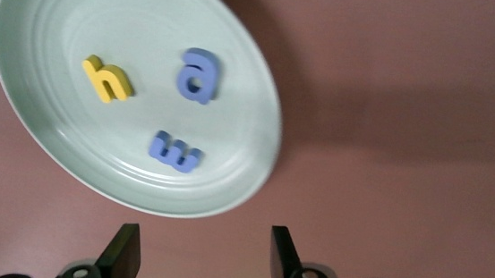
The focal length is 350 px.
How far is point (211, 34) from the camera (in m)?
0.201
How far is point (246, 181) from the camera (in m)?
0.235
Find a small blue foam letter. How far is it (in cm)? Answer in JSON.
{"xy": [197, 81], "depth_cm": 22.0}
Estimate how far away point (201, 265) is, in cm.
35.6
